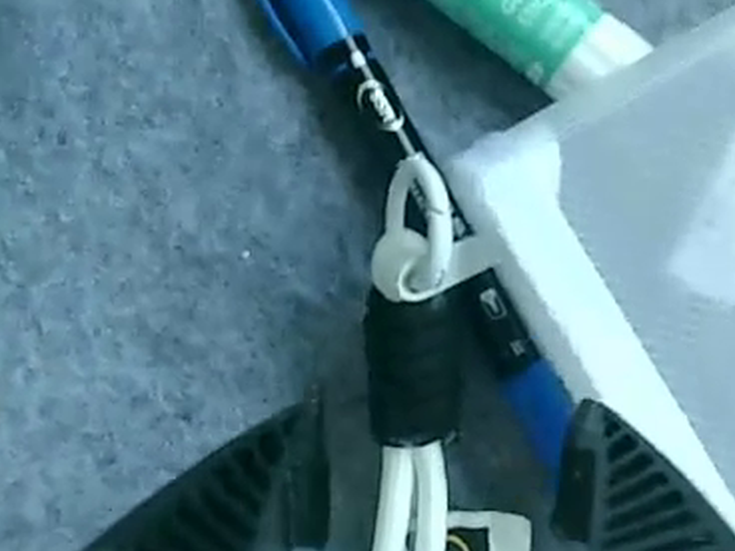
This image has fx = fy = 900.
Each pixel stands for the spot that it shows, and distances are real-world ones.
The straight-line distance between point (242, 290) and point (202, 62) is 5 cm.
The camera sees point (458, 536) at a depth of 18 cm.
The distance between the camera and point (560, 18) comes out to 17 cm.
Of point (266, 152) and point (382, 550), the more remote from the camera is point (266, 152).
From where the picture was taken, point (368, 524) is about 18 cm away.
